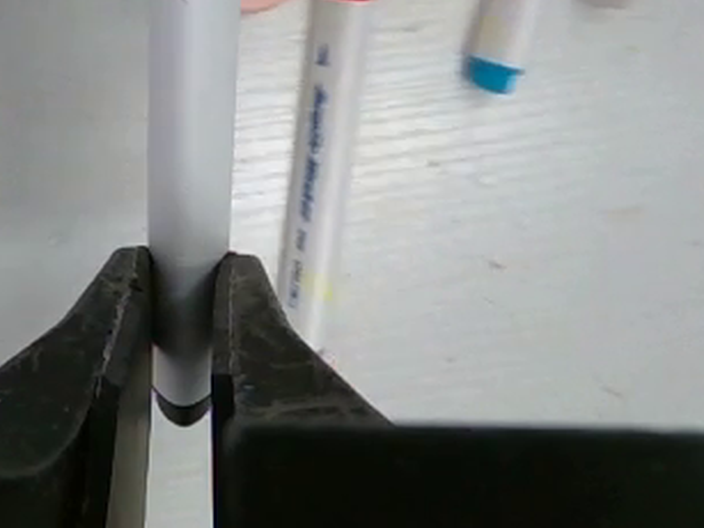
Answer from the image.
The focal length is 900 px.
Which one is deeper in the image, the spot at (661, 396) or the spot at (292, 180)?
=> spot at (661, 396)
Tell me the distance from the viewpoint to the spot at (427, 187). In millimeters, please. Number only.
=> 232
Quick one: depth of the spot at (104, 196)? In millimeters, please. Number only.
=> 209
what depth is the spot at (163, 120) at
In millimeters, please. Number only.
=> 121
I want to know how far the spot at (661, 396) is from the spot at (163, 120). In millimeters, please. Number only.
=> 201
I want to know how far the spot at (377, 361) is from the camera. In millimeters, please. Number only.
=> 247
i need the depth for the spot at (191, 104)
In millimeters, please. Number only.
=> 118
